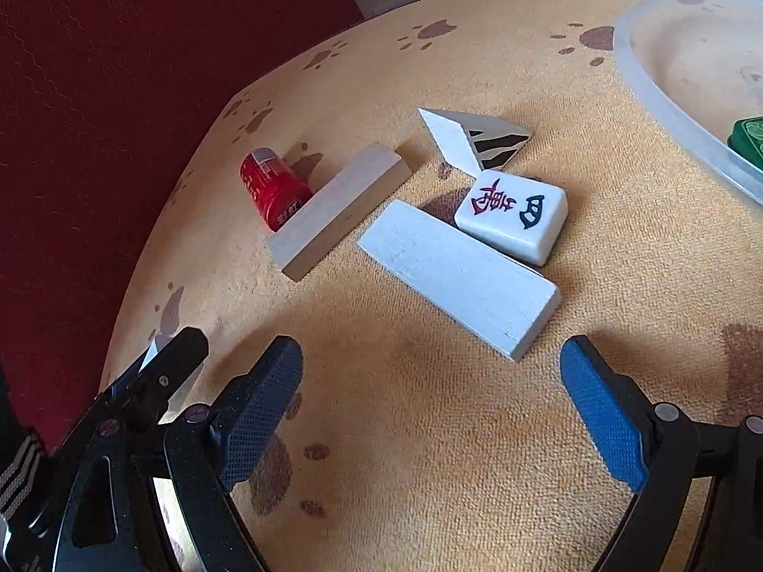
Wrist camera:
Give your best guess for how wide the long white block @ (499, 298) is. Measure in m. About 0.030 m
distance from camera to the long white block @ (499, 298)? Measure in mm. About 121 mm
